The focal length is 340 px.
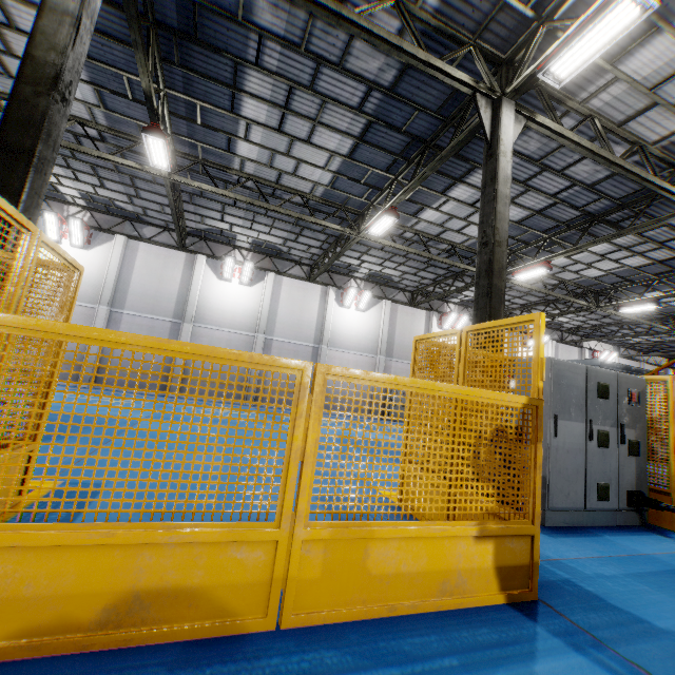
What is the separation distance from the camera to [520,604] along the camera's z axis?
2445mm

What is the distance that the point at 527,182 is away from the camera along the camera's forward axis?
11523mm

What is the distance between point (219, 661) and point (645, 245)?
1952 centimetres

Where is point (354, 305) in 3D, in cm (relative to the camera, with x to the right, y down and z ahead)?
(116, -214, 2248)

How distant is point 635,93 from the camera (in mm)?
7996

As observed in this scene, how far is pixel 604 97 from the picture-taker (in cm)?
820

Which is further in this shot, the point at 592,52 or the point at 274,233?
the point at 274,233

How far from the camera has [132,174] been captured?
1415 centimetres

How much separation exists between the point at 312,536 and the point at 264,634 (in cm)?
53

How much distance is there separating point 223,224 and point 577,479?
700 inches

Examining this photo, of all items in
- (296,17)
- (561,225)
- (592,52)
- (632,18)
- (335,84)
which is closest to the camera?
(632,18)

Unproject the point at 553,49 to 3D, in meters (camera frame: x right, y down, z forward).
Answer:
(4.04, -5.41, 6.33)

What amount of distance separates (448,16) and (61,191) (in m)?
18.3

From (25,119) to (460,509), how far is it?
22.2ft

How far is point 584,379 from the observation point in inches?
190

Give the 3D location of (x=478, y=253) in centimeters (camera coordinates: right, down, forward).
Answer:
(291, -173, 697)

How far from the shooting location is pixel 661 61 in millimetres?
7242

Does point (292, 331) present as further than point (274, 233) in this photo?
Yes

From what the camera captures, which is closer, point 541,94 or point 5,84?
point 541,94

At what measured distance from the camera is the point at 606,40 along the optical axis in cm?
566

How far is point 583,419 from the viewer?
4.72m

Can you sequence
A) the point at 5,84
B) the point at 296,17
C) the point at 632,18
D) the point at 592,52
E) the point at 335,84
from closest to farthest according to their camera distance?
the point at 632,18
the point at 592,52
the point at 296,17
the point at 335,84
the point at 5,84

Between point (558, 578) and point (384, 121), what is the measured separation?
1077 cm
